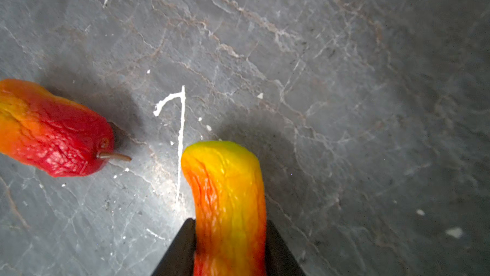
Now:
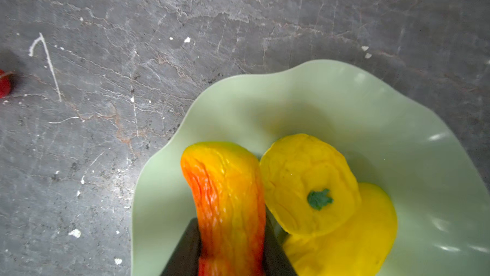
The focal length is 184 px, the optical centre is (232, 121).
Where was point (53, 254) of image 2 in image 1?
out of view
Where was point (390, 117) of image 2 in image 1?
out of view
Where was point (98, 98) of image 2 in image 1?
hidden
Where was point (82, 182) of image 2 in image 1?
out of view
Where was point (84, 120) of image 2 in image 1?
hidden
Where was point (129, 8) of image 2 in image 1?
[358, 124]
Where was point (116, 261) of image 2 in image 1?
out of view
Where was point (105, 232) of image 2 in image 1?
out of view
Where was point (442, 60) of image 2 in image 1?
out of view
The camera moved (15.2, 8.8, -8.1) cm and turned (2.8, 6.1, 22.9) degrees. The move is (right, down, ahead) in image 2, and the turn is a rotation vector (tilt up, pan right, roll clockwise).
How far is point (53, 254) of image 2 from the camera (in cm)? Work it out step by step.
In image 1: out of view, so can't triangulate
Estimated depth ~ 18.9 cm
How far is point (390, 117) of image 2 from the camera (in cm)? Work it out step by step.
In image 1: out of view, so can't triangulate
Estimated depth ~ 11.6 cm
